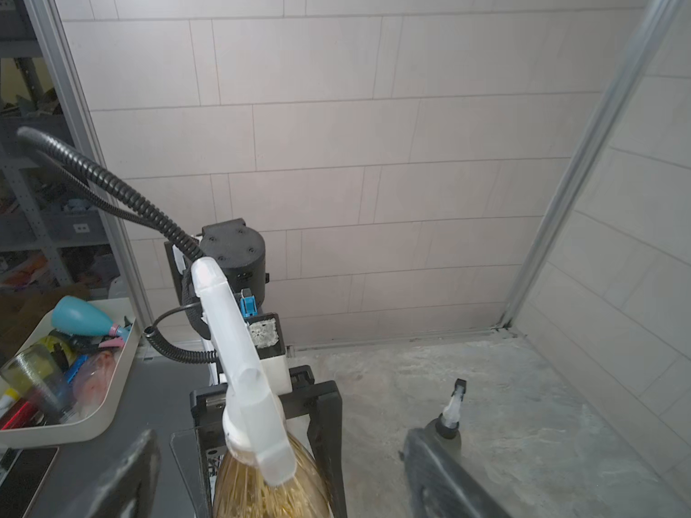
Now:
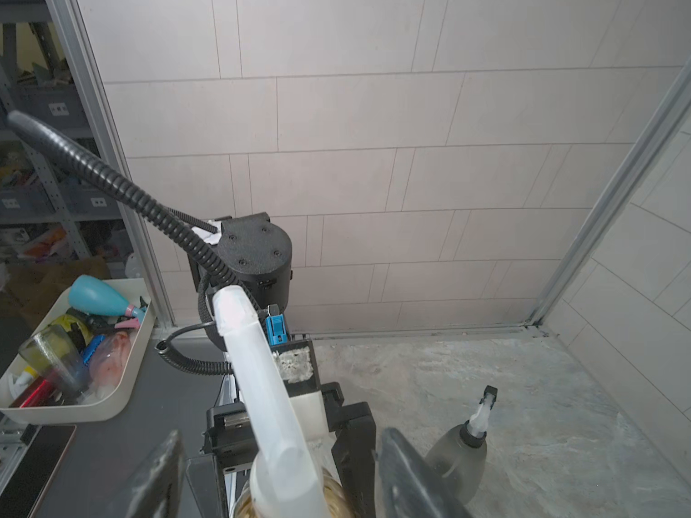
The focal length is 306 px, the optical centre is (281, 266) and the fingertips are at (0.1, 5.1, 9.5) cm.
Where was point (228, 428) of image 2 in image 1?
[209, 409]
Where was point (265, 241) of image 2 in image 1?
[241, 241]
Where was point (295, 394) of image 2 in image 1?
[262, 357]
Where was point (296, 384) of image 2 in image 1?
[264, 349]
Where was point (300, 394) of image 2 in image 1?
[266, 358]
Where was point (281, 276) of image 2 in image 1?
[256, 270]
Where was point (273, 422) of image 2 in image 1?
[238, 350]
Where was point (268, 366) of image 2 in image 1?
[235, 311]
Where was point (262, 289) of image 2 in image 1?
[239, 281]
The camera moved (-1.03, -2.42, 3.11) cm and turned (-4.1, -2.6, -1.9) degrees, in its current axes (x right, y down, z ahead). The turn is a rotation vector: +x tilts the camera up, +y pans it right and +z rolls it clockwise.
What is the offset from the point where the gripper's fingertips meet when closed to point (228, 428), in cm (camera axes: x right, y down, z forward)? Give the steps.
In image 1: (209, 409)
Lens distortion: small
Without the rotation = (209, 409) rotated by (4.1, 2.6, 1.9) degrees = (221, 380)
Disparity in y = 380 − 428 = -48 px
Pixels from centre = 380 − 266 = 114 px
Depth = (focal length × move down − pixels from centre × move ahead) / disparity = (306 × (-2.42) − 114 × 3.11) / (-48) = (-740.52 − 354.54) / (-48) = -1095.06 / (-48) = 22.8 cm
Right of the camera ≈ -3.9 cm
Down from the camera ≈ 11.3 cm
From the fingertips = (right, down, depth) − fingertips = (-3.9, 11.3, 22.8) − (0.1, 5.1, 9.5) = (-4.0, 6.2, 13.3) cm
Between the fingers? no
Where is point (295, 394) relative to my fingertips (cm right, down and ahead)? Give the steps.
In image 1: (262, 357)
Lens distortion: small
Without the rotation = (262, 357) rotated by (4.1, 2.6, 1.9) degrees = (274, 333)
Disparity in y = 333 − 394 = -61 px
Pixels from centre = 333 − 266 = 67 px
Depth = (focal length × move down − pixels from centre × move ahead) / disparity = (306 × (-2.42) − 67 × 3.11) / (-61) = (-740.52 − 208.37) / (-61) = -948.89 / (-61) = 15.6 cm
Right of the camera ≈ 0.7 cm
Down from the camera ≈ 6.0 cm
From the fingertips = (right, down, depth) − fingertips = (0.7, 6.0, 15.6) − (0.1, 5.1, 9.5) = (0.6, 0.9, 6.1) cm
Between the fingers? no
